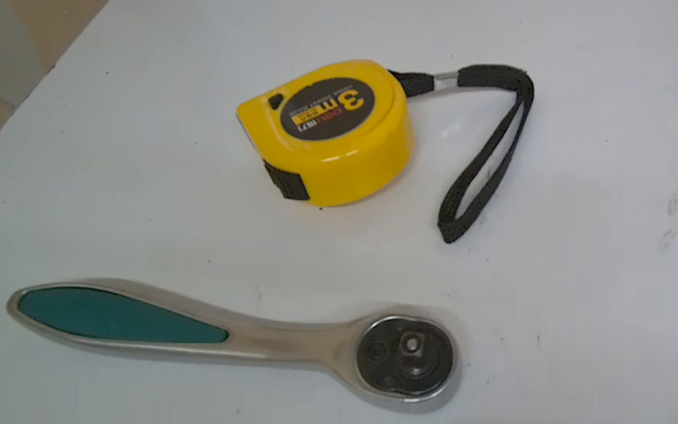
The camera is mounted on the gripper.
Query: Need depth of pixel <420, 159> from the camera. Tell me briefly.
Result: Close to 21.0 cm.
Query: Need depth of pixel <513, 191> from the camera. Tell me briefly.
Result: Close to 18.6 cm.
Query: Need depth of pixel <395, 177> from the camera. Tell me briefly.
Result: Close to 19.7 cm.
